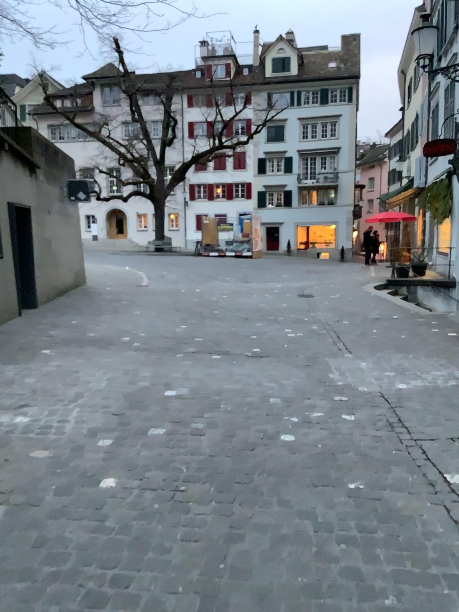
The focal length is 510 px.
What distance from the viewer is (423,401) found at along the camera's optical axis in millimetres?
4184

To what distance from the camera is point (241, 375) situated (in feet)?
15.9

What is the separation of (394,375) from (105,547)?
3.52m

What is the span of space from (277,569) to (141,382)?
8.95ft

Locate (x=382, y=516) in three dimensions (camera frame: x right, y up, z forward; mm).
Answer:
(735, -1037, 2436)

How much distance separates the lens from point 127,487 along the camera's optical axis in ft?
8.73

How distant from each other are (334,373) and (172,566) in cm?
323

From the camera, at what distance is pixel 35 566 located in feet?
6.63

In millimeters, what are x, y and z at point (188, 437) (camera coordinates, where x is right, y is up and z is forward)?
(-260, -908, 3352)

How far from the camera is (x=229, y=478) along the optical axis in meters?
2.80

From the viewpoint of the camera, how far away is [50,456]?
3.01 m

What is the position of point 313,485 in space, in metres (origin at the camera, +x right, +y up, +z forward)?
(0.45, -1.00, 2.73)

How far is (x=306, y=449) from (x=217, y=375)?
1747mm

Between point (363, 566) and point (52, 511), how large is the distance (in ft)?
4.67

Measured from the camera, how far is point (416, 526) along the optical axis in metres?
2.37

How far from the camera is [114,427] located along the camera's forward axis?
348 centimetres

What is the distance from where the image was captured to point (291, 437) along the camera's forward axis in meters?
3.40
